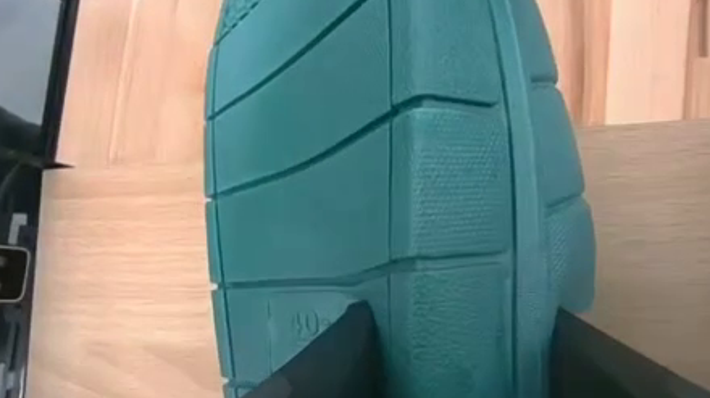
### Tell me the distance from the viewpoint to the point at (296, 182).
Measured from the camera, the point at (296, 182) is 12.1 centimetres away.

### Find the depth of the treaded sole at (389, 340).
From the lens, the treaded sole at (389, 340) is about 8.7 centimetres away.

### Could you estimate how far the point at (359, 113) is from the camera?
The point at (359, 113) lies at roughly 10.2 centimetres from the camera.

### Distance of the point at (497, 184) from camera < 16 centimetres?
yes

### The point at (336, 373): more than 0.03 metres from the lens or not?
yes

